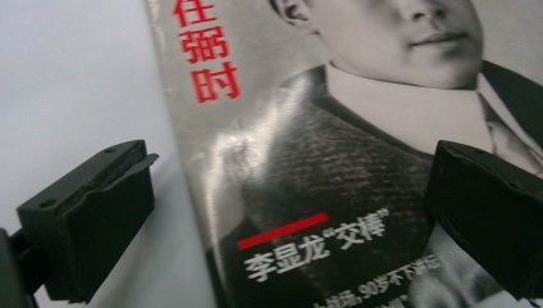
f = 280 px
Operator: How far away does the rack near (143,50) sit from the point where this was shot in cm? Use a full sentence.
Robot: I can't see the rack here.
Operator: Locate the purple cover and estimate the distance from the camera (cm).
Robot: I don't see any purple cover in this image.
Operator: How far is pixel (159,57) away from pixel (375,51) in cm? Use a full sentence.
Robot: The distance of pixel (159,57) from pixel (375,51) is about 9.8 centimetres.
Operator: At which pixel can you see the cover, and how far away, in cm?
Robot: (307,193), 10.1 centimetres
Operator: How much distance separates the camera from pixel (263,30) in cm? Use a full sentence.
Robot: In this image, the depth of pixel (263,30) is roughly 12.9 centimetres.
